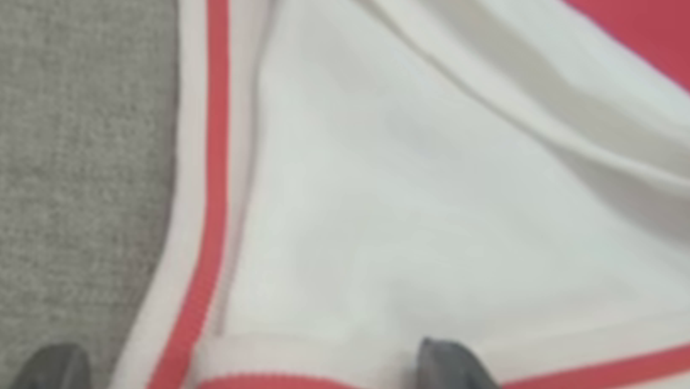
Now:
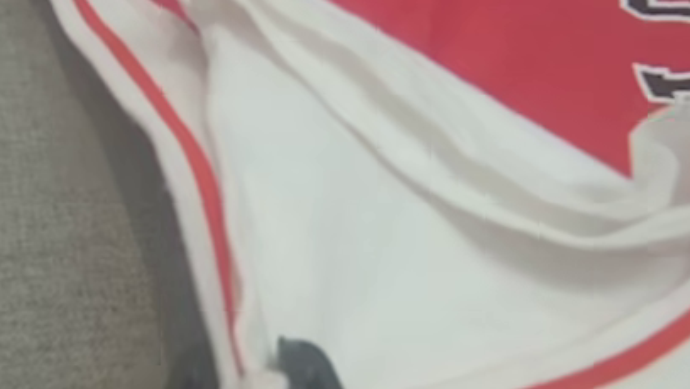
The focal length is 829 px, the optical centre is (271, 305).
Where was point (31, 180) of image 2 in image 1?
[85, 79]
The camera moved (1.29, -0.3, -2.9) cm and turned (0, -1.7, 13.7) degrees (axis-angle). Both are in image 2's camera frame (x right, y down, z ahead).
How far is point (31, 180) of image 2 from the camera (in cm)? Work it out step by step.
Match in image 1: (85, 79)
Lens distortion: small
Corrected for the turn = (85, 79) rotated by (0, 1.7, -13.7) degrees = (63, 128)
Disparity in y = 128 − 180 = -52 px
Pixels from centre = 128 − 305 = -177 px
Depth = (focal length × move down − pixels from centre × move ahead) / disparity = (829 × (-0.3) − (-177) × (-2.9)) / (-52) = (-248.7 − 513.3) / (-52) = -762 / (-52) = 14.7 cm
